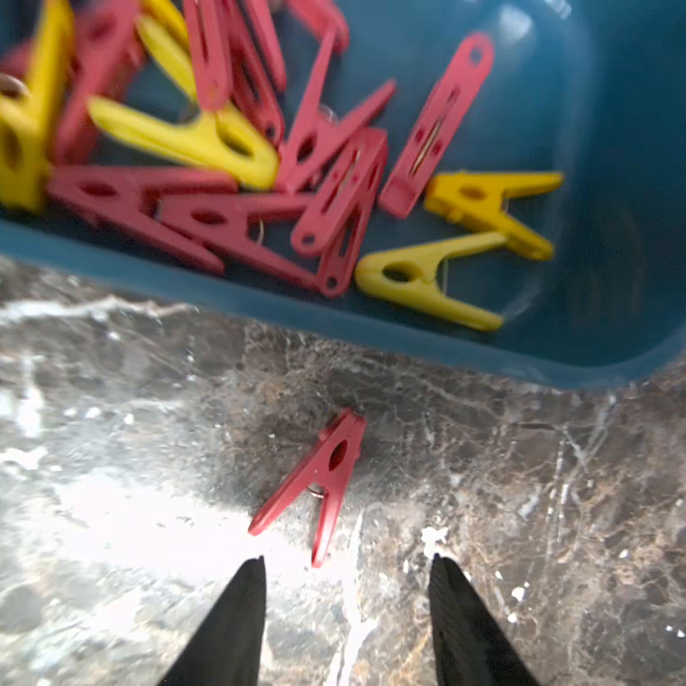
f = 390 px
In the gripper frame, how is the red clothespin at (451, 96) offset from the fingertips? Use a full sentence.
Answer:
It's 1.4 inches to the right, 4.0 inches up and 3.6 inches forward in the gripper's frame.
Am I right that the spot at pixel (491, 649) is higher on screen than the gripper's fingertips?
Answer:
No.
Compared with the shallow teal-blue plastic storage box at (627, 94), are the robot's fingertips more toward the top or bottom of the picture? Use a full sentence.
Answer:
The robot's fingertips are nearer the bottom of the picture than the shallow teal-blue plastic storage box at (627, 94).
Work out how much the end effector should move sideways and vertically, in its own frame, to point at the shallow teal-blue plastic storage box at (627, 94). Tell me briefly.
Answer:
Shift 4.3 inches to the right and 4.1 inches up.
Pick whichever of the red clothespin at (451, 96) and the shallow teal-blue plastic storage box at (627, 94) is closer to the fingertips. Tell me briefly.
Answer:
The red clothespin, it's closer.
